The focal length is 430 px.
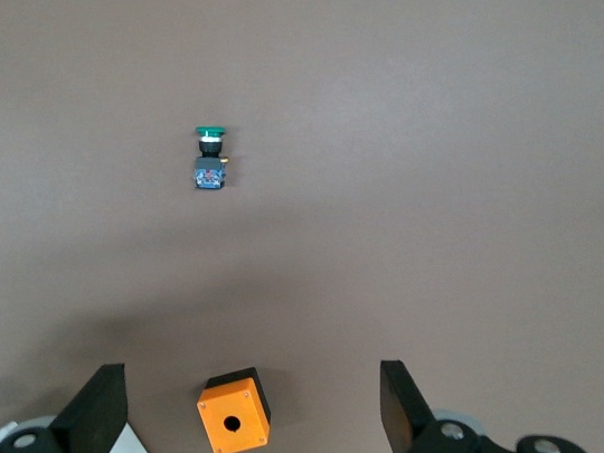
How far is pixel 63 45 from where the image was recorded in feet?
1.790

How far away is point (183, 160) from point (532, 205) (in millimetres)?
461

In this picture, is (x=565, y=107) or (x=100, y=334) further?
(x=100, y=334)

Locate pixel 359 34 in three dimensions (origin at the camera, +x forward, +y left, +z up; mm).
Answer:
(540, -72, 243)

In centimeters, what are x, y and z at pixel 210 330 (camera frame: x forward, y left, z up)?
(60.7, 12.8, -14.6)

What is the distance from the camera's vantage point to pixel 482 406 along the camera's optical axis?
0.618m

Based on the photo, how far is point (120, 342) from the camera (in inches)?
24.10

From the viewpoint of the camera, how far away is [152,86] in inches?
21.79

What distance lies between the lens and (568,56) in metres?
0.540

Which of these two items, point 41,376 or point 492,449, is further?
point 41,376

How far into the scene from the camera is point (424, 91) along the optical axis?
55.0cm

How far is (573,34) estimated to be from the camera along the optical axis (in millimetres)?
536

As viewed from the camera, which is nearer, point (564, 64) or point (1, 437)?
point (564, 64)

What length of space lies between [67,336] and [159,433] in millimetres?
196

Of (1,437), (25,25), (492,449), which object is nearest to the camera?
(492,449)

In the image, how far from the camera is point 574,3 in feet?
1.739

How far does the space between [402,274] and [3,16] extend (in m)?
0.630

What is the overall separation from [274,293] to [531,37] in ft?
1.518

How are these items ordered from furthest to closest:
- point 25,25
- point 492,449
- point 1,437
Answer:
point 1,437, point 25,25, point 492,449

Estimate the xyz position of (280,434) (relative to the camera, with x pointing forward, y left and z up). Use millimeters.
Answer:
(632, 32, -300)

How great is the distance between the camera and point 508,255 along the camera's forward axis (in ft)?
1.913

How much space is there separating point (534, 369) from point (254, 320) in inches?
15.30

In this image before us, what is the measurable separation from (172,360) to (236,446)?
5.75 inches
